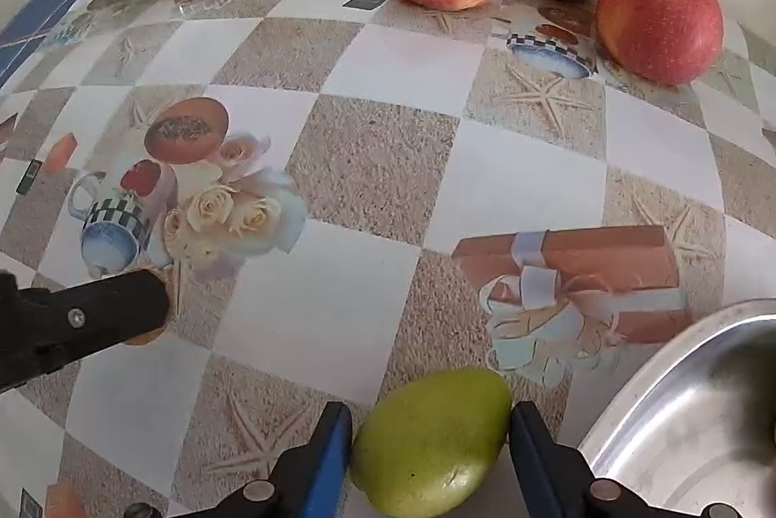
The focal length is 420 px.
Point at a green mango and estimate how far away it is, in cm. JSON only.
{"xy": [429, 440], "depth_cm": 10.7}
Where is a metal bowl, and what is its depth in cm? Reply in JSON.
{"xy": [685, 434], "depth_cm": 13.6}
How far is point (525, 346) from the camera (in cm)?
14.7
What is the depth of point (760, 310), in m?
0.12
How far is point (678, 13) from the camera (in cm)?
14.1
